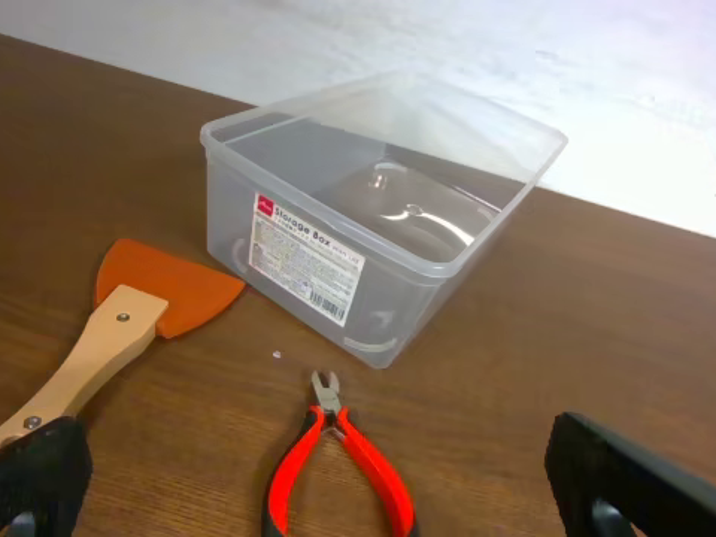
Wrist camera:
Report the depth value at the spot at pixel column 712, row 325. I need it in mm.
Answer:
about 481 mm
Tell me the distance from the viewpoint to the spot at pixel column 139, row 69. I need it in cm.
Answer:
about 58.7 cm
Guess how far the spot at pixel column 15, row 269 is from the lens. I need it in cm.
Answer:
about 30.2 cm
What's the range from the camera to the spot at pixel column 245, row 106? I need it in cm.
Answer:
about 59.0 cm
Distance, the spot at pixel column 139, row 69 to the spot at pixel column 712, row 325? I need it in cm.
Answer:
about 68.9 cm
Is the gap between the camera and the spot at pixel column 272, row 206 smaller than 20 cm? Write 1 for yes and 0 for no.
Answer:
0
